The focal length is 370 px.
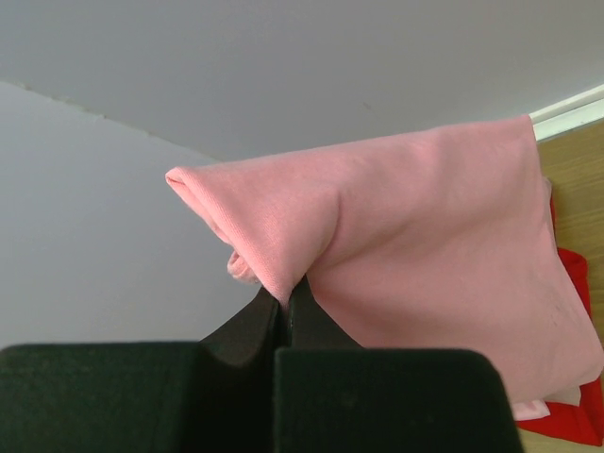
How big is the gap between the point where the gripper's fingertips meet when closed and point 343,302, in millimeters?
27

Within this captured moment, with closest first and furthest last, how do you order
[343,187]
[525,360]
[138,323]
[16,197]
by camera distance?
[343,187] < [525,360] < [16,197] < [138,323]

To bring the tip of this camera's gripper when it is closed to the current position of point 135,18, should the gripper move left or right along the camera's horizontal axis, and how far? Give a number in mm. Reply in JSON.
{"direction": "left", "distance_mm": 137}

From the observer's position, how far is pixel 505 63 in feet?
1.120

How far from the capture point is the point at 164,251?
17.60 inches

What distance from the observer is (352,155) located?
0.166 m

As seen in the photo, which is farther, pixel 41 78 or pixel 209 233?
pixel 209 233

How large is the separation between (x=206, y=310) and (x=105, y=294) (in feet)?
0.392

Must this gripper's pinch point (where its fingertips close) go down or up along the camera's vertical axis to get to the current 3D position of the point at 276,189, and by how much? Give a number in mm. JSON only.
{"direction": "up", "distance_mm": 34}

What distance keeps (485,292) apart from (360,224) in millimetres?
94

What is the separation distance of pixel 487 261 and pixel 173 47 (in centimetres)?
31.9

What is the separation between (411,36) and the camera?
0.318 meters

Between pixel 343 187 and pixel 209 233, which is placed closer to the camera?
pixel 343 187

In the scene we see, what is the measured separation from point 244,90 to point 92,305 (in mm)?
277

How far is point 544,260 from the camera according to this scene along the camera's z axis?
0.223 m

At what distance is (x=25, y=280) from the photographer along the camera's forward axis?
0.351 metres

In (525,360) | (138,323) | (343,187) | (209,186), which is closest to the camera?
(209,186)

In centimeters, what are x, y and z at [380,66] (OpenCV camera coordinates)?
(7.3, -15.8, 35.3)

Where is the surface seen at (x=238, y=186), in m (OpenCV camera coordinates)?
(-0.023, -0.016, 0.131)

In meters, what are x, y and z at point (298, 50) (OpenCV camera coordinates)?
(-0.005, -0.166, 0.337)

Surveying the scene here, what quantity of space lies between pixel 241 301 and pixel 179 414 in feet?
1.579

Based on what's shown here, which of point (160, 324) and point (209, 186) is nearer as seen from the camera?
point (209, 186)

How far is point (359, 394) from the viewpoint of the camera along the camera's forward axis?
0.100 feet

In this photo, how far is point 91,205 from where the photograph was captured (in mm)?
403

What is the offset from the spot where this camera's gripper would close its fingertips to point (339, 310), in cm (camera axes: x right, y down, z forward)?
(2.1, 1.5, 0.6)

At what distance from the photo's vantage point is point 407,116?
422mm

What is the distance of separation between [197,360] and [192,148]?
0.497 metres
